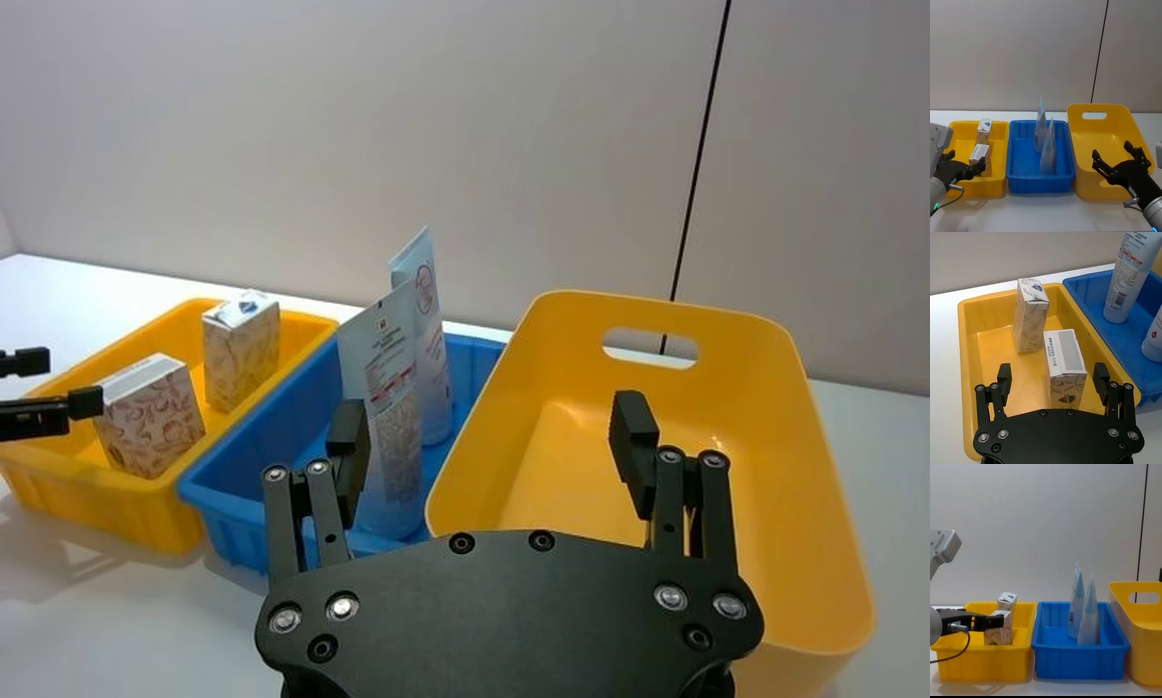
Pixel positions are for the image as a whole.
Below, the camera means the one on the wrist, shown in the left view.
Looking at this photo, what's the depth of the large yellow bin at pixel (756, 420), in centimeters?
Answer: about 46.1 cm
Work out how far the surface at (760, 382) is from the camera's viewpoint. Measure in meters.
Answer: about 0.458 m
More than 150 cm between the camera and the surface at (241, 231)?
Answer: no
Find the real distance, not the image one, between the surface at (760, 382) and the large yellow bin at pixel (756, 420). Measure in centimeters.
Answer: about 3.1 cm
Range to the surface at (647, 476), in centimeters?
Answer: about 15.5 cm
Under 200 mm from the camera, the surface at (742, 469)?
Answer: no
